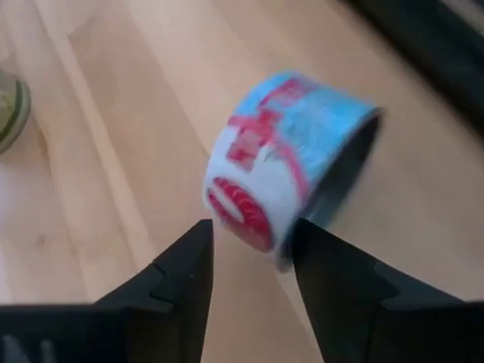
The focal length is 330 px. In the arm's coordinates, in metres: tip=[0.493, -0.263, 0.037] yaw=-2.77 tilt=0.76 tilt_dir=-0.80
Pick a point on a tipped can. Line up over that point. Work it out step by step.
Tipped can: pixel (289, 156)
Where the gripper would land: (258, 237)
Offset right in the picture ≈ 0.015 m
Offset up in the picture ≈ 0.019 m
Picture right, in the arm's axes = (cos(yaw), sin(yaw)) = (cos(-2.77), sin(-2.77)) = (-0.932, -0.363)
Picture up, in the arm's axes = (-sin(yaw), cos(yaw)) = (0.363, -0.932)
Move = offset right · picture right + offset up · picture up = 0.015 · (-0.932, -0.363) + 0.019 · (0.363, -0.932) = (-0.007, -0.023) m
New position = tip + move = (0.493, -0.263) + (-0.007, -0.023) = (0.486, -0.286) m
Length of the move = √((-0.007)² + (-0.023)²) = 0.024 m
Lined up before moving (within 0.02 m)? 0.024 ≥ 0.02, so no
